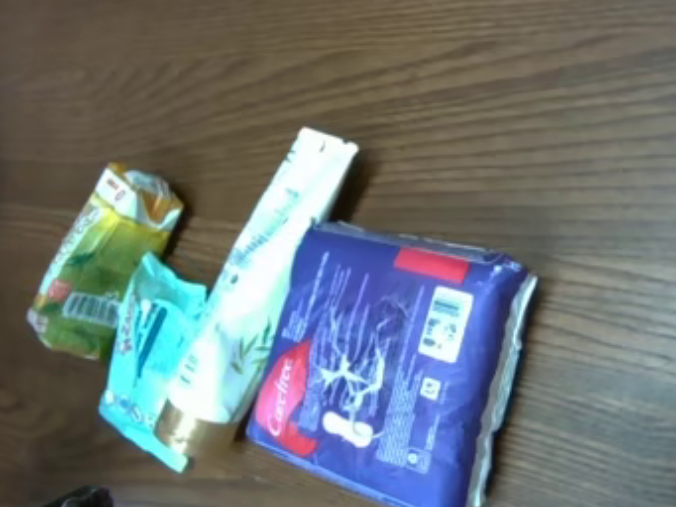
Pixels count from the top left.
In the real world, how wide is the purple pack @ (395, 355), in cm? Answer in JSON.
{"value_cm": 12.4}
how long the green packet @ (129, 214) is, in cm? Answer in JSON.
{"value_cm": 13.4}
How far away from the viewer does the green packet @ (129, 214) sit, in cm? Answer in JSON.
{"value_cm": 42.8}
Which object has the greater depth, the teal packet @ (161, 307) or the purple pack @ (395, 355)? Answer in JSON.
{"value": "teal packet"}
